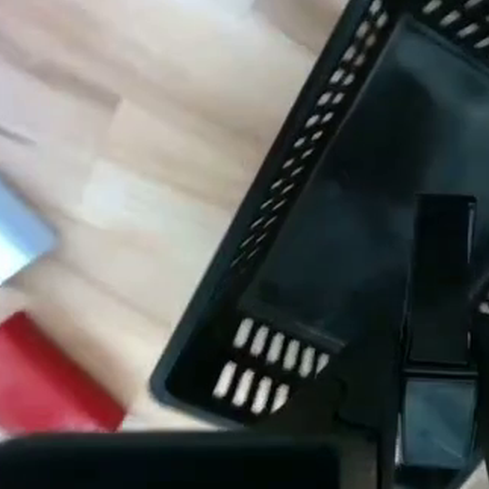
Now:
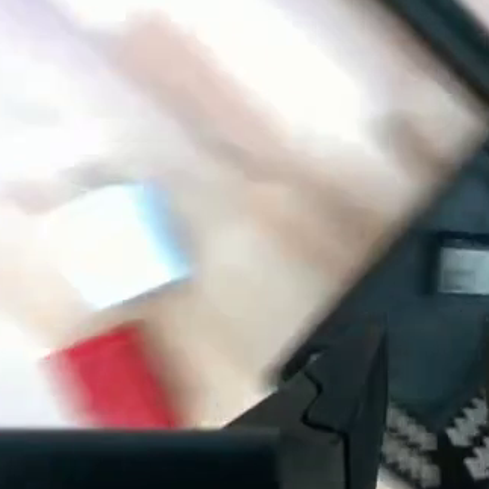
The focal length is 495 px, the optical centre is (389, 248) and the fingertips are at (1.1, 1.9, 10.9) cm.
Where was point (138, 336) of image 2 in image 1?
[34, 328]
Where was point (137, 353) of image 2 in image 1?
[42, 347]
